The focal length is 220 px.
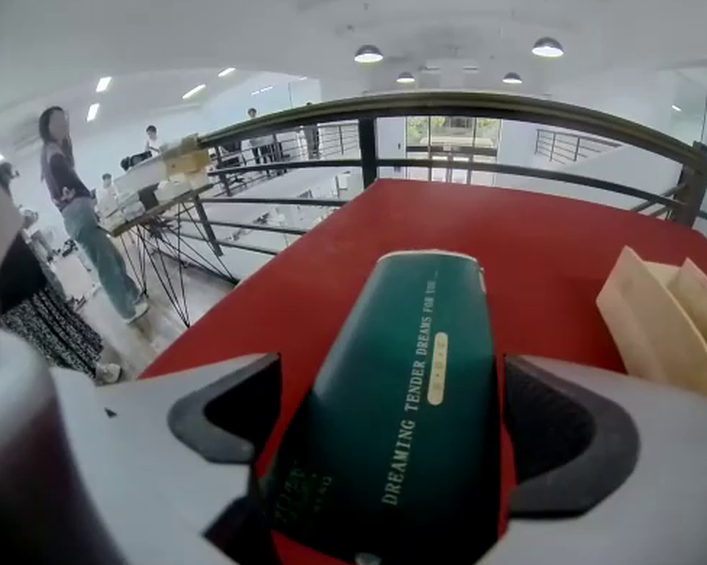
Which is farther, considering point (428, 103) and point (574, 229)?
point (428, 103)

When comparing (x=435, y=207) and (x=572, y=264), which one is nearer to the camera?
(x=572, y=264)

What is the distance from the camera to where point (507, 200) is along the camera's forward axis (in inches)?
17.18

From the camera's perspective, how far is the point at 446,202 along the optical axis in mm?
459

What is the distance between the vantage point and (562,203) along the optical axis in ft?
1.300

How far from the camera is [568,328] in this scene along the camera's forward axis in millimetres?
168

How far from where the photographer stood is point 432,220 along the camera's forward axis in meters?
0.389

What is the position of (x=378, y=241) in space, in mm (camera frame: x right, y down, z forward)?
(42, -69, 354)

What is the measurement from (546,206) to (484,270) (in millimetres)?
367

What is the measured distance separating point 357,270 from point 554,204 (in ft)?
1.791

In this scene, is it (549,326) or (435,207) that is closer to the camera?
(549,326)

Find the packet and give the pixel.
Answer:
[403, 394]

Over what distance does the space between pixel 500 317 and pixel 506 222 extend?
0.858ft

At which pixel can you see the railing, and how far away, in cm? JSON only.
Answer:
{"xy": [368, 147], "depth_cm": 71.0}

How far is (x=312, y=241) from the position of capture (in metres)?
0.381

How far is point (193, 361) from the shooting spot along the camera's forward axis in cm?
21.2

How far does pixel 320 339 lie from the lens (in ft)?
0.721

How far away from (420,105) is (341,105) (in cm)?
29.4

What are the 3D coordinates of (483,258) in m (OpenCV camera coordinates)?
(0.189, -0.031, 0.281)
